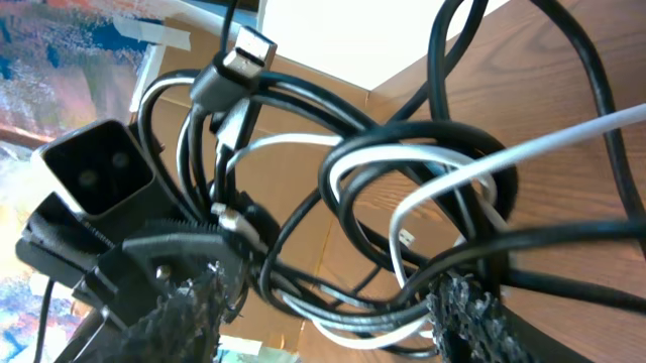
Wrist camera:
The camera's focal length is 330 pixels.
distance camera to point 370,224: 721 mm
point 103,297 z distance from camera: 165 mm
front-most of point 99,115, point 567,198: point 567,198
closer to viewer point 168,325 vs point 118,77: point 168,325
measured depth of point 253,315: 939 mm
